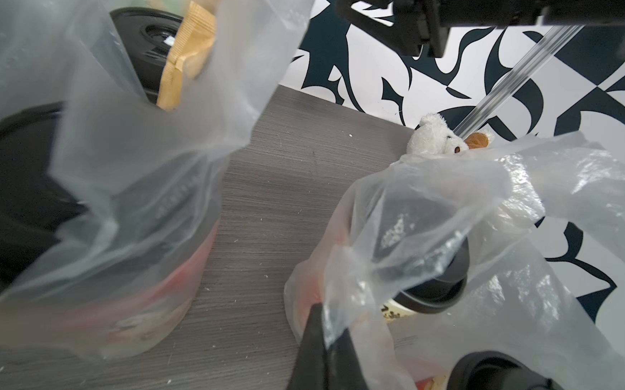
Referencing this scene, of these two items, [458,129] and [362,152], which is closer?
[362,152]

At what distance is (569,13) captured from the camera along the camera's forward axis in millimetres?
108

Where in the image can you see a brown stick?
(183, 62)

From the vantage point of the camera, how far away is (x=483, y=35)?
55.5 cm

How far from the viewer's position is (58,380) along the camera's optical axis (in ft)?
0.607

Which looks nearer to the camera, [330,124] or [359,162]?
[359,162]

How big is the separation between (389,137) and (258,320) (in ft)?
1.693

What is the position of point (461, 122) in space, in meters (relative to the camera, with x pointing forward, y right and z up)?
(0.751, 0.485, 0.222)

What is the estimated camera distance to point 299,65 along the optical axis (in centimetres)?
53.9

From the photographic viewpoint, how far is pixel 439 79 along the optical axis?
2.049 feet

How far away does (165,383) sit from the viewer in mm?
206

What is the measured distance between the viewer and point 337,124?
1.780ft

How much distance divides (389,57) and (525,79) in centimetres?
40.4

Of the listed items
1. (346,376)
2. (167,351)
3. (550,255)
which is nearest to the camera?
(346,376)

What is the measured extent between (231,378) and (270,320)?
5.5cm

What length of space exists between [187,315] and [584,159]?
12.61 inches

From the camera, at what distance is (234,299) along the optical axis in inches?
10.22

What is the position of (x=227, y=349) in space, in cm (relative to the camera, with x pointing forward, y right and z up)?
(23.5, -7.9, -13.5)
